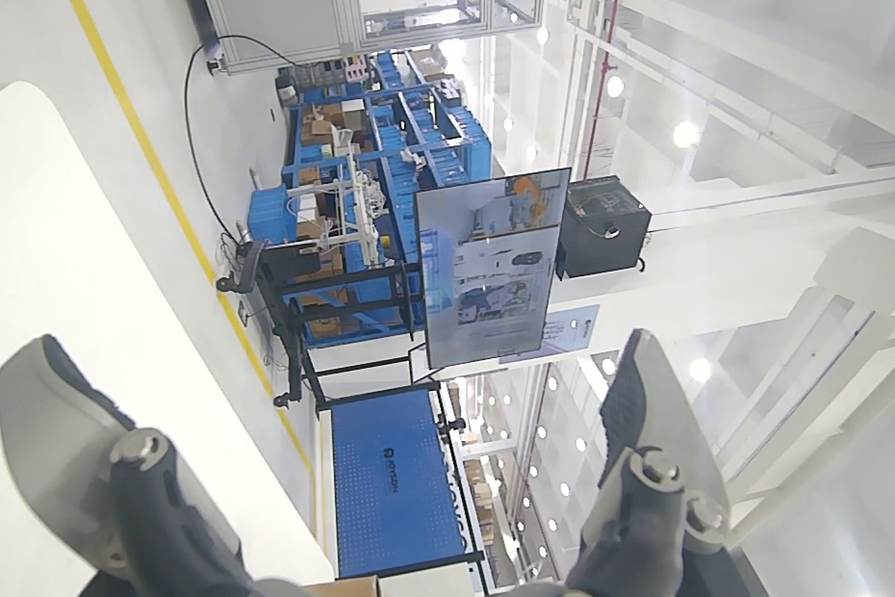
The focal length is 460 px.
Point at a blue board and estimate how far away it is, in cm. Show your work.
Pixel: (391, 478)
Edge pixels: (369, 399), (403, 567)
Span in pixels = sqrt((403 - 369)**2 + (567 - 399)**2) = 171 px
Physical span ~ 144.9 cm
Depth = focal length * physical span / span in pixels = 460 * 144.9 / 171 = 389.8 cm
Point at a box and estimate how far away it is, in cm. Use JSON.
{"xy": [352, 594], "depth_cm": 38.1}
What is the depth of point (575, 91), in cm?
521.1
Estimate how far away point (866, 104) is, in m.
3.231
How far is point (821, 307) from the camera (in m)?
3.900
